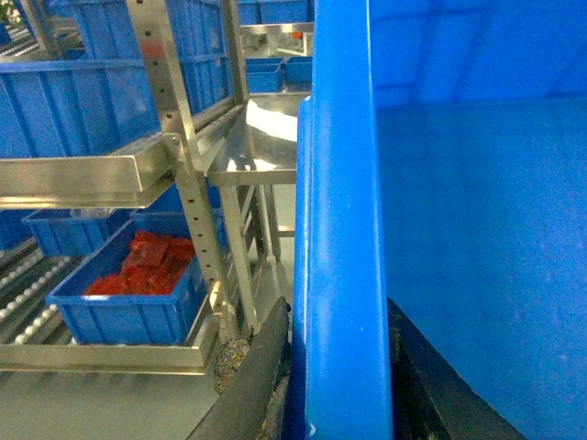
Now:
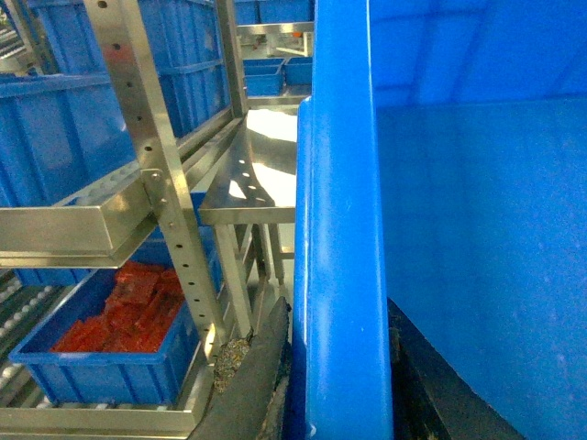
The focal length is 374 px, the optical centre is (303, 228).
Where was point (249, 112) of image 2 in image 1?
[250, 101]
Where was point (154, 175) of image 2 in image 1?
[173, 138]
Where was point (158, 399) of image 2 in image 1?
[170, 339]
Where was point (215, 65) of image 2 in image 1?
[221, 57]
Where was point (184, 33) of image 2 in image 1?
[195, 28]
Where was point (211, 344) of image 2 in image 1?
[216, 293]
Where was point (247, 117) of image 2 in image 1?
[247, 106]
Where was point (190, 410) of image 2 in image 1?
[197, 346]
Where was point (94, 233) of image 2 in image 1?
[128, 178]
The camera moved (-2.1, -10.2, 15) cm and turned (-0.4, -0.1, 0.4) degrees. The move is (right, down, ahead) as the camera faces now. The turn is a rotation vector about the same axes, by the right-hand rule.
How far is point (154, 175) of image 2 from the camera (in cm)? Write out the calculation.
Same point in image 1: (173, 138)
Lens distortion: small
With the camera's turn undone = (173, 138) rotated by (0.4, 0.1, -0.4) degrees = (173, 136)
Shift in y = 136 - 175 = -39 px
Pixels from centre = 136 - 228 = -92 px
Depth = (focal length * move down - pixels from centre * move ahead) / shift = (374 * (-10.2) - (-92) * 15) / (-39) = (-3814.8 - (-1380)) / (-39) = -2434.8 / (-39) = 62.4 cm
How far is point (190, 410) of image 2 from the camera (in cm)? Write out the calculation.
Same point in image 1: (197, 346)
Lens distortion: small
With the camera's turn undone = (197, 346) rotated by (0.4, 0.1, -0.4) degrees = (199, 344)
Shift in y = 344 - 410 = -66 px
Pixels from centre = 344 - 228 = 116 px
Depth = (focal length * move down - pixels from centre * move ahead) / shift = (374 * (-10.2) - 116 * 15) / (-66) = (-3814.8 - 1740) / (-66) = -5554.8 / (-66) = 84.2 cm
